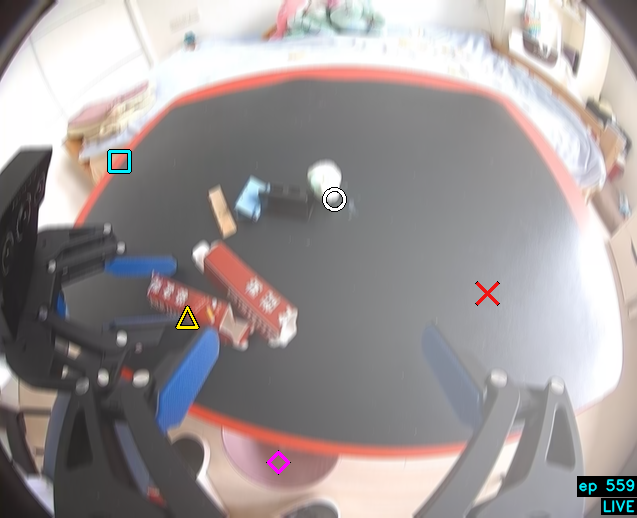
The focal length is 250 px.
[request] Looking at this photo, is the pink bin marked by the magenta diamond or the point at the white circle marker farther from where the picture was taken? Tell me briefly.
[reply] My answer is the pink bin marked by the magenta diamond.
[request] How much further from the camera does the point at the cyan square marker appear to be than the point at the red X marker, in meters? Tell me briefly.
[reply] Roughly 0.168 metres.
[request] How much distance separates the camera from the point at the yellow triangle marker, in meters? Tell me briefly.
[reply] I'd say 0.138 metres.
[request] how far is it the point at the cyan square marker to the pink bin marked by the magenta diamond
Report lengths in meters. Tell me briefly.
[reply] That's roughly 0.645 metres.
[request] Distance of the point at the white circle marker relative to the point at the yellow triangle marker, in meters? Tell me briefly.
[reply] About 0.129 metres.
